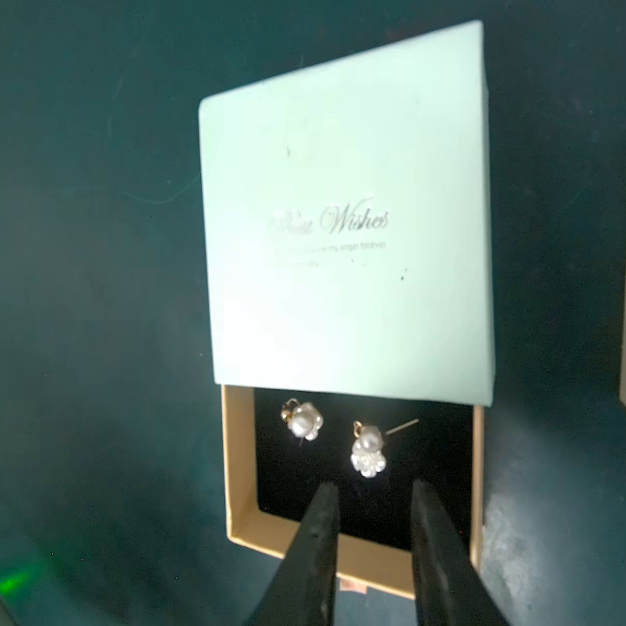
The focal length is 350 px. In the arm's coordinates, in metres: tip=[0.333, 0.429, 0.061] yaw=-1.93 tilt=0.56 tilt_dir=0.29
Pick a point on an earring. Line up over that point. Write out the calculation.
Earring: at (303, 420)
Going straight down, the gripper lands at: (403, 466)
Offset right in the picture: about -0.034 m
Offset up in the picture: about 0.013 m
Picture right, in the arm's axes = (cos(yaw), sin(yaw)) = (cos(-1.93), sin(-1.93)) = (-0.352, -0.936)
Picture up, in the arm's axes = (-sin(yaw), cos(yaw)) = (0.936, -0.352)
Move = offset right * picture right + offset up * picture up = -0.034 * (-0.352, -0.936) + 0.013 * (0.936, -0.352) = (0.024, 0.027) m
Target = tip + move = (0.333, 0.429) + (0.024, 0.027) = (0.357, 0.456) m
Length of the move = sqrt(0.024^2 + 0.027^2) = 0.036 m
Lined up to begin with (within 0.02 m)? 0.036 >= 0.02, so no
